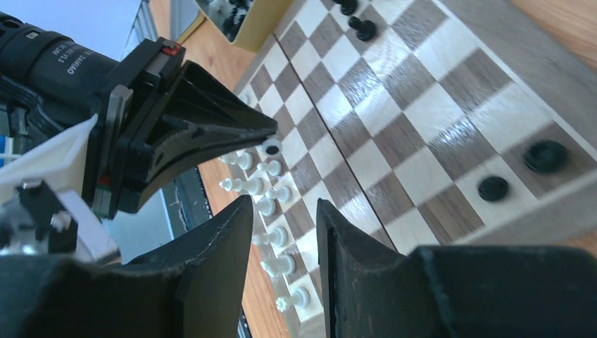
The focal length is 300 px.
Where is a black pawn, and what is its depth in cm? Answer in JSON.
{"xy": [492, 189], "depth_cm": 17.0}
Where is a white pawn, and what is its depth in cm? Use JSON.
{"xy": [272, 168], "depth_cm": 30.2}
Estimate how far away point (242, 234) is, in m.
0.12
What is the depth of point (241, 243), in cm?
11.9
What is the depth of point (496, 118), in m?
0.18
